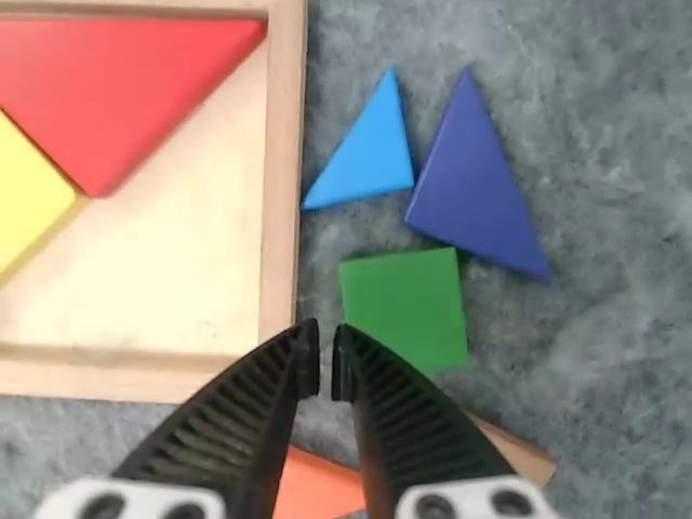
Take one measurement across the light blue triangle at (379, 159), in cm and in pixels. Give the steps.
Actual span ≈ 2.3 cm
Opposite edges: (345, 136), (413, 181)
Apparent span = √((413 − 345)² + (181 − 136)²) = 82 px
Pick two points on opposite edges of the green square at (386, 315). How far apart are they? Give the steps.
Actual span ≈ 3.4 cm
Opposite edges: (343, 321), (461, 307)
Apparent span = √((461 − 343)² + (321 − 307)²) = 119 px
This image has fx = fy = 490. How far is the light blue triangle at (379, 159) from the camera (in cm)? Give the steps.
Depth = focal length × actual span / apparent span = 490 × 2.3 / 82 = 13.7 cm
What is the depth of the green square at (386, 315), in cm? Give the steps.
Depth = focal length × actual span / apparent span = 490 × 3.4 / 119 = 14.0 cm
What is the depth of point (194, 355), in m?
0.148
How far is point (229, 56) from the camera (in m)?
0.136
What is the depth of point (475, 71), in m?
0.144
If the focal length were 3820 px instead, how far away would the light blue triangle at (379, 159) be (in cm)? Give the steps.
Depth = focal length × actual span / apparent span = 3820 × 2.3 / 82 = 107.1 cm
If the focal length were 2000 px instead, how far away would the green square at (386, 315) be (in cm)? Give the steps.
Depth = focal length × actual span / apparent span = 2000 × 3.4 / 119 = 57.1 cm
